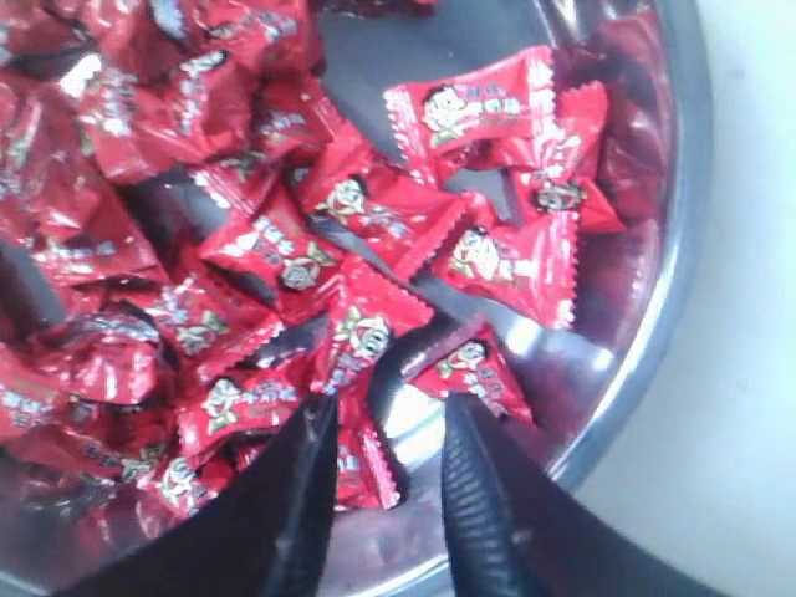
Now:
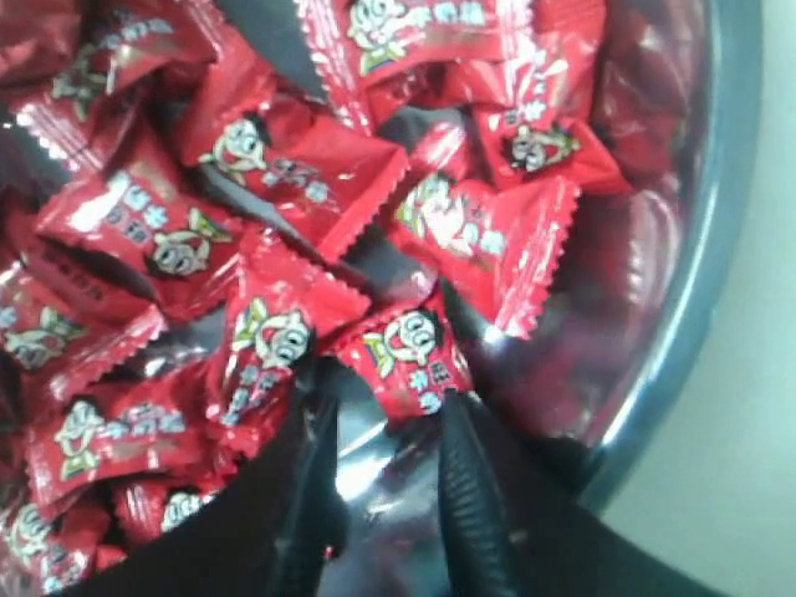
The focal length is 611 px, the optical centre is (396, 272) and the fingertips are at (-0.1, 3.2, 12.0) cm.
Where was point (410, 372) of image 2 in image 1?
[464, 374]
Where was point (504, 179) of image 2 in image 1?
[531, 219]
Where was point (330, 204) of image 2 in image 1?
[405, 238]
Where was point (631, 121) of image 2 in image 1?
[626, 179]
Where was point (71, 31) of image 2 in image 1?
[245, 124]
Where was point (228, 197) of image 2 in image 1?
[332, 236]
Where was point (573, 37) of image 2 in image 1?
[585, 121]
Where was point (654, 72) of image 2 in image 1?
[645, 144]
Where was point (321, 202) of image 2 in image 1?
[399, 236]
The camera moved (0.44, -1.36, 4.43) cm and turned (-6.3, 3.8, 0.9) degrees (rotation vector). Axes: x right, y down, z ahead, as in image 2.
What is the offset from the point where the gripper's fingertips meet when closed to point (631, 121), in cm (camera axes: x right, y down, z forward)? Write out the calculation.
Same point in image 1: (626, 179)
Lens distortion: small
With the camera's turn undone = (626, 179) rotated by (6.3, -3.8, -0.9) degrees = (583, 108)
Parallax in x = 583 - 631 = -48 px
Pixels from centre = 583 - 396 = 187 px
Depth = (focal length * move right - pixels from centre * move ahead) / parallax = (611 * 0.44 - 187 * 4.43) / (-48) = (268.84 - 828.41) / (-48) = -559.57 / (-48) = 11.7 cm
Right of the camera = (x - centre x) * depth / focal length = (631 - 396) * 11.7 / 611 = 4.5 cm
Down from the camera = (y - centre y) * depth / focal length = (121 - 272) * 11.7 / 611 = -2.9 cm
From the fingertips = (right, down, depth) - fingertips = (4.5, -2.9, 11.7) - (-0.1, 3.2, 12.0) = (4.6, -6.1, -0.3) cm
Would the fingertips close on that exact spot? no
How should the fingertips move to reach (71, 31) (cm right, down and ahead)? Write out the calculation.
Same point in image 1: (245, 124)
Lens distortion: small
With the camera's turn undone = (245, 124) rotated by (6.3, -3.8, -0.9) degrees = (192, 50)
Parallax in x = 192 - 71 = 121 px
Pixels from centre = 192 - 396 = -204 px
Depth = (focal length * move right - pixels from centre * move ahead) / parallax = (611 * 0.44 - (-204) * 4.43) / 121 = (268.84 - (-903.72)) / 121 = 1172.56 / 121 = 9.7 cm
Right of the camera = (x - centre x) * depth / focal length = (71 - 396) * 9.7 / 611 = -5.2 cm
Down from the camera = (y - centre y) * depth / focal length = (31 - 272) * 9.7 / 611 = -3.8 cm
From the fingertips = (right, down, depth) - fingertips = (-5.2, -3.8, 9.7) - (-0.1, 3.2, 12.0) = (-5.1, -7.0, -2.3) cm
Would the fingertips close on that exact spot? no
